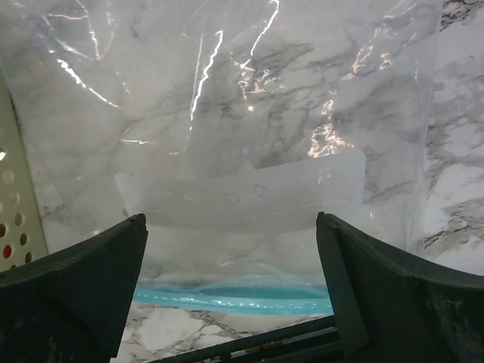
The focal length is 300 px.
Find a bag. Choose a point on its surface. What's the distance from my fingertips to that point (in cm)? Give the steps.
Where the fingertips would meet: at (232, 222), depth ≈ 14.9 cm
Bag: at (229, 120), depth ≈ 19.9 cm
Forward = object depth - fingertip depth = 19.9 - 14.9 = 5.0 cm
Right of the fingertips ≈ -0.4 cm
Down from the fingertips ≈ -6.2 cm
Straight-line distance = √(forward² + right² + down²) = √(5.0² + (-0.4)² + (-6.2)²) = 8.0 cm
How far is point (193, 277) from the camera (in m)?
0.236
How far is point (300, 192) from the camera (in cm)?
21.5
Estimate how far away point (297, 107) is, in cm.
19.7
